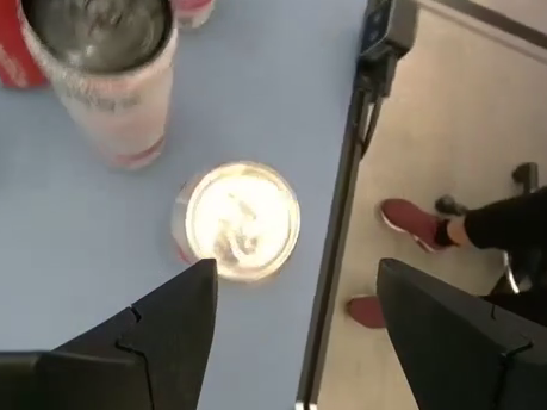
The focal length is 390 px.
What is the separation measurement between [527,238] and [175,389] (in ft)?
3.299

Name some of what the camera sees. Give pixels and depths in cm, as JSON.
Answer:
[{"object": "silver-topped can", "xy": [238, 219], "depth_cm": 18.5}]

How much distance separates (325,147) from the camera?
34.0 centimetres

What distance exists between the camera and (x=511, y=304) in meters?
0.793

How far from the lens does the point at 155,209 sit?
11.52 inches

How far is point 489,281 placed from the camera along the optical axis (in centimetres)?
141.8

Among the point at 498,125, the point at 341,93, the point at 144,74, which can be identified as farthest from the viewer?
the point at 498,125

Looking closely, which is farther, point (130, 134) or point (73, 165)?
point (73, 165)

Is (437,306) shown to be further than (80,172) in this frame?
No

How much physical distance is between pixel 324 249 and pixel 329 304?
0.046 m

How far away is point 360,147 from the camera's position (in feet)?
1.145

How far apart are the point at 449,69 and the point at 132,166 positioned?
1.481 metres

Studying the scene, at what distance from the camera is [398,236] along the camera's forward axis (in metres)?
1.325

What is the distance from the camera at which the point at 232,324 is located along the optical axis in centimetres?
30.2

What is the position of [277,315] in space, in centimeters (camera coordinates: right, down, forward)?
(0.3, 9.0, 31.3)

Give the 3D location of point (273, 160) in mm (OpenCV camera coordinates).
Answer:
(0, -37, 324)

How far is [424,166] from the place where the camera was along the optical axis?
1.379 meters

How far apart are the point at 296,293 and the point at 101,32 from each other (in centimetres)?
23.8
